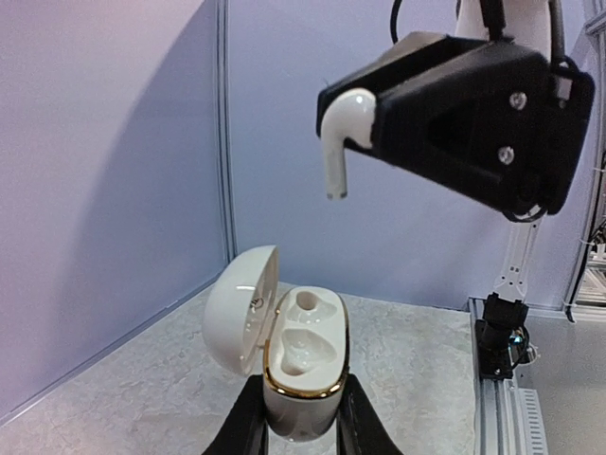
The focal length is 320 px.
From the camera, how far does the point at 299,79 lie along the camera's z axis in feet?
2.620

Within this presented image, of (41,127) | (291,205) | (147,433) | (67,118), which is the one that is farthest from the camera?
(291,205)

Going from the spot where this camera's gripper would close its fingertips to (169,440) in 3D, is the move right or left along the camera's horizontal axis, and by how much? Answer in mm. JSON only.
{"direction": "left", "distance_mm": 199}

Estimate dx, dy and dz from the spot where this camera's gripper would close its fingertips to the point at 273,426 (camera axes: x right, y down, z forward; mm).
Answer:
(-8, 3, -16)

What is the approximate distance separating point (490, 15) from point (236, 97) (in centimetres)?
87.7

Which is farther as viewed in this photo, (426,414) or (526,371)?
(526,371)

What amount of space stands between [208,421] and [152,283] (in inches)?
16.05

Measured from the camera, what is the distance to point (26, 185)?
0.420 meters

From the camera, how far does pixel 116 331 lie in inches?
24.78

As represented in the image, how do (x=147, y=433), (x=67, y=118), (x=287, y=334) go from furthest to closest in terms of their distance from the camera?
(x=67, y=118) → (x=147, y=433) → (x=287, y=334)

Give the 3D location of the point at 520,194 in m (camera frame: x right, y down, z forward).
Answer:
(0.086, -0.011, 0.106)

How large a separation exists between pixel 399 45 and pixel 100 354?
29.25 inches

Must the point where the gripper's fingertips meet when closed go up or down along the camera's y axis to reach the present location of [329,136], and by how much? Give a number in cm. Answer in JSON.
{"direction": "up", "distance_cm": 7.7}

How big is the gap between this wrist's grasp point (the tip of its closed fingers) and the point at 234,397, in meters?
0.482

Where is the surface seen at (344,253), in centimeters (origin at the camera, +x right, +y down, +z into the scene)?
(12.1, 8.3, 88.4)

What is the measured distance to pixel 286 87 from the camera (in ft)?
2.687

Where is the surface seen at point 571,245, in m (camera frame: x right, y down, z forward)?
(0.685, 0.057, 0.613)

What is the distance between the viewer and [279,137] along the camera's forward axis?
0.870m

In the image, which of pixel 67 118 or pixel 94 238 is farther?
pixel 94 238

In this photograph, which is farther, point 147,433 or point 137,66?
point 137,66

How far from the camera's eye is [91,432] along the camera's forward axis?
0.369 meters

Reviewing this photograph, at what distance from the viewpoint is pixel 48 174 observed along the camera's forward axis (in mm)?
460

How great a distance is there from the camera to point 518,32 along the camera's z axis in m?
0.103

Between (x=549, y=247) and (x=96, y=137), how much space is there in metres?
1.071

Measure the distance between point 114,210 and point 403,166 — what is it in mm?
682

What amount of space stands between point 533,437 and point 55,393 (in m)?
0.836

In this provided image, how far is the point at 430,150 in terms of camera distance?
8.2 cm
